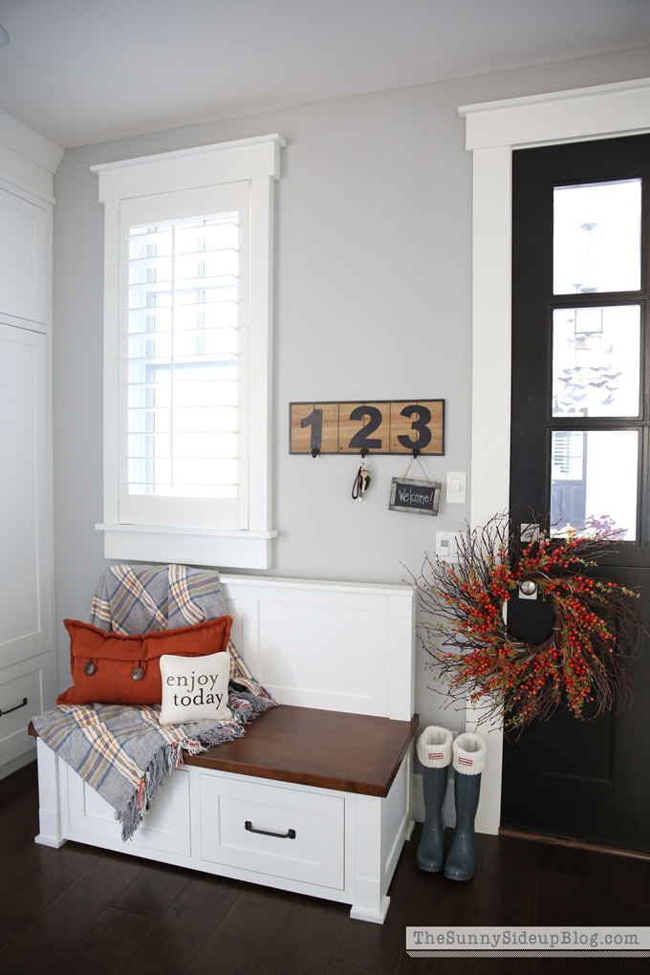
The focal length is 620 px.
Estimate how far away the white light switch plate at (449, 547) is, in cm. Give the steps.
Endpoints: (448, 531), (448, 563)
Physical size ≈ 11.5 cm
Apparent size = 563 - 531 = 32 px
Distance from the camera = focal length * physical size / apparent size = 620 * 11.5 / 32 = 222.8 cm
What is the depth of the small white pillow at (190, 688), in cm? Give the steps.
Endpoints: (195, 656), (195, 722)
Physical size ≈ 22.3 cm
Apparent size = 722 - 656 = 66 px
Distance from the camera = focal length * physical size / apparent size = 620 * 22.3 / 66 = 209.5 cm
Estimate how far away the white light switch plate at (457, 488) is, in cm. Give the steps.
Endpoints: (456, 471), (456, 504)
Physical size ≈ 12.0 cm
Apparent size = 504 - 471 = 33 px
Distance from the camera = focal length * physical size / apparent size = 620 * 12.0 / 33 = 225.5 cm
